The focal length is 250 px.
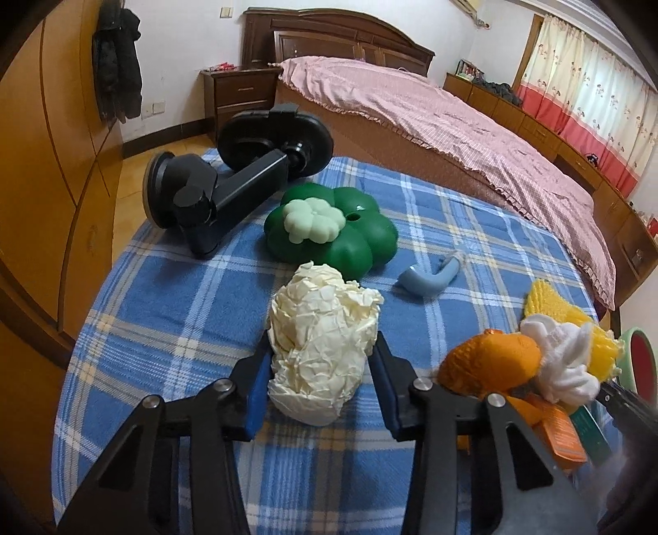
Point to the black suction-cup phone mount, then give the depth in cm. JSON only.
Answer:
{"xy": [230, 180], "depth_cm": 15.4}

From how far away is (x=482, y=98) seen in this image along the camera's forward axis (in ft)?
6.81

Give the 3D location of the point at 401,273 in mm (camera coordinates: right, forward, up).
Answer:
(57, 183, -1)

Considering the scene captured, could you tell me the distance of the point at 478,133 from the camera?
93.9 cm

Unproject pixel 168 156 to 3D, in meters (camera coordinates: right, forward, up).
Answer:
(-0.117, 0.147, 0.086)

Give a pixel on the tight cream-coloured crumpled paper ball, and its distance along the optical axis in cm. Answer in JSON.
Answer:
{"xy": [325, 341], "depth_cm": 8.6}

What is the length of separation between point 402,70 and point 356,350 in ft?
9.09

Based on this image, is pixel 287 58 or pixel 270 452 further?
pixel 287 58

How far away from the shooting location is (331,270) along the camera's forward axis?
4.29 inches

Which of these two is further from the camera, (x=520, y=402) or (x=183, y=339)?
(x=183, y=339)

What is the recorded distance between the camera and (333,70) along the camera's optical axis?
1.20 metres

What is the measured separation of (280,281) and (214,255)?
0.172ft

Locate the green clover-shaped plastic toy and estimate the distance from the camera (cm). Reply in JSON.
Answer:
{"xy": [350, 234], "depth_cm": 15.8}

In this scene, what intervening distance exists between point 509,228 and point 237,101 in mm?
1562

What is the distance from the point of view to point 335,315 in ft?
0.29

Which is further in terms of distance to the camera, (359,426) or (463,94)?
(463,94)

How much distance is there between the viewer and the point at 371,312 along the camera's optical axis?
0.317 feet

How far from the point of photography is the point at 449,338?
0.15m

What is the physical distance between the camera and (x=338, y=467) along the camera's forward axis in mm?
98

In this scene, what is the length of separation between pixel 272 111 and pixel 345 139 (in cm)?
96.9

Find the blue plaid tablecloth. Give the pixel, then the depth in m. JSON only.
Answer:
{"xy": [172, 329], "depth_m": 0.127}
